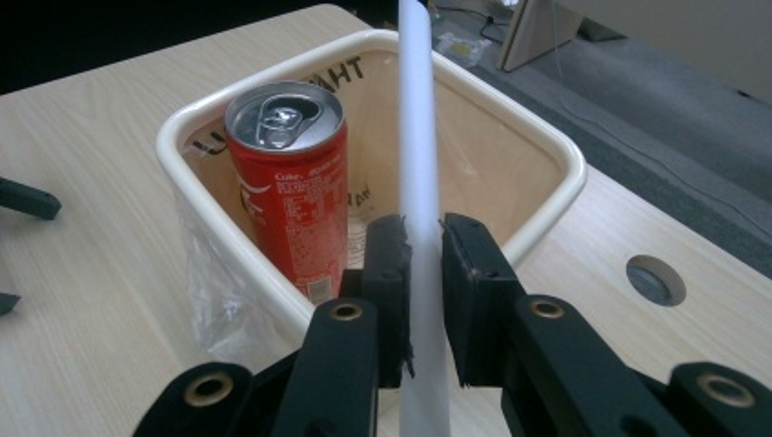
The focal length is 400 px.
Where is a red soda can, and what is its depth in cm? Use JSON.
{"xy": [294, 182], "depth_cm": 17.8}
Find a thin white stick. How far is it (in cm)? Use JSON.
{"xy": [416, 148], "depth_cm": 11.6}
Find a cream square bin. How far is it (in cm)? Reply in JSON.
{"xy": [186, 122], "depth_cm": 18.4}
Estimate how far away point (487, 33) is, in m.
1.767
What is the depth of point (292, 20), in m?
0.528
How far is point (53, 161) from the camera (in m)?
0.346
